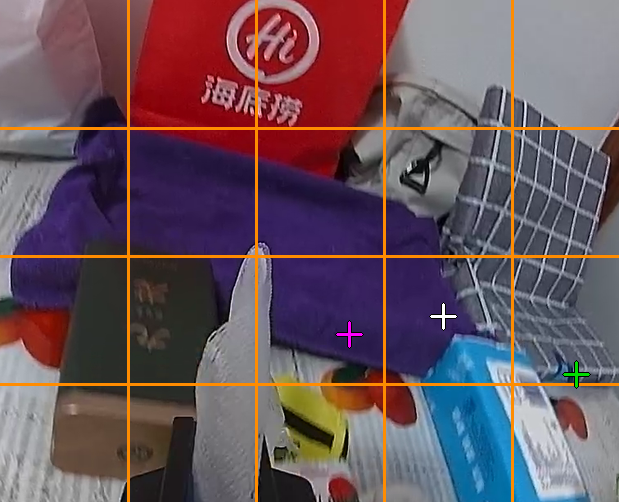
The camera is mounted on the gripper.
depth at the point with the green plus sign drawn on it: 497 mm
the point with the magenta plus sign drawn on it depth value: 359 mm
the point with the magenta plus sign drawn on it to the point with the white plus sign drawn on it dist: 119 mm
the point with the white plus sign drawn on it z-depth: 436 mm
